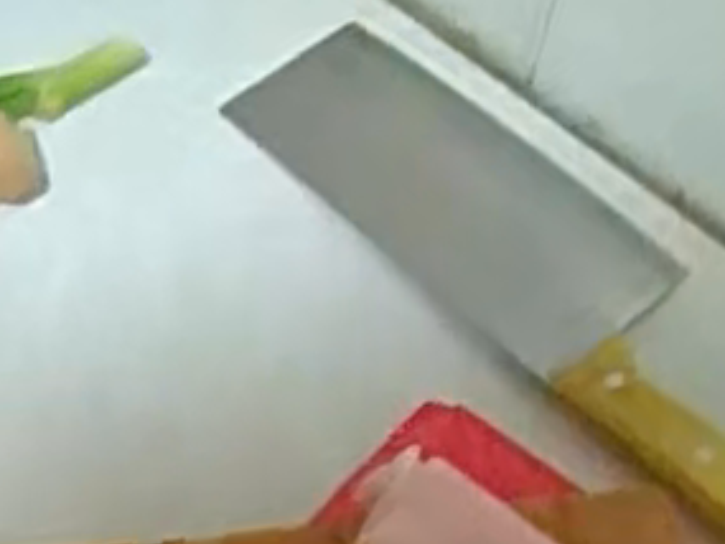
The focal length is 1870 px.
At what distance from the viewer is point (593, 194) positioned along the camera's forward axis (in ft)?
2.36

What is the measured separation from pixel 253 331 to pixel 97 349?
0.06 m

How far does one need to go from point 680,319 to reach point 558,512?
0.403 feet

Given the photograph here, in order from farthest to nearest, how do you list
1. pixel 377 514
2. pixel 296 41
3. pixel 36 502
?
pixel 296 41, pixel 36 502, pixel 377 514

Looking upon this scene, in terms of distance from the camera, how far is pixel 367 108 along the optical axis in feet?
2.43

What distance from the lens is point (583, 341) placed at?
0.70m

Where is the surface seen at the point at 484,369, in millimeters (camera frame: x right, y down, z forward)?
(45, 36, 696)

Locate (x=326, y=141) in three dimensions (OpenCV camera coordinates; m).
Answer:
(-0.014, -0.051, 0.734)

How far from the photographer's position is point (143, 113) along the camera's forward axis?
73.0 centimetres

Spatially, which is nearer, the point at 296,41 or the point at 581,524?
the point at 581,524

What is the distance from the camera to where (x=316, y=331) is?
0.70m

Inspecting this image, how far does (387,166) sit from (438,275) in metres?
0.05

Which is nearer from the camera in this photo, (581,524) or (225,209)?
(581,524)

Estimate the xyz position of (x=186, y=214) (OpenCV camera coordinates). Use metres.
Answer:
(-0.067, -0.022, 0.717)

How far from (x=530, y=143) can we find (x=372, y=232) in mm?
72

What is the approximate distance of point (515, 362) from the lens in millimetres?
694

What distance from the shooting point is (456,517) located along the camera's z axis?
593 mm

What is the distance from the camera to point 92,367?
2.275ft

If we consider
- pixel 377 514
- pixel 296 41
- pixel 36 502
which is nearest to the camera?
pixel 377 514

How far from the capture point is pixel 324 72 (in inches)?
29.40

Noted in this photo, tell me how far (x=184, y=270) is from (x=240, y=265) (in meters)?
0.02

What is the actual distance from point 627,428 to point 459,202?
0.12 m
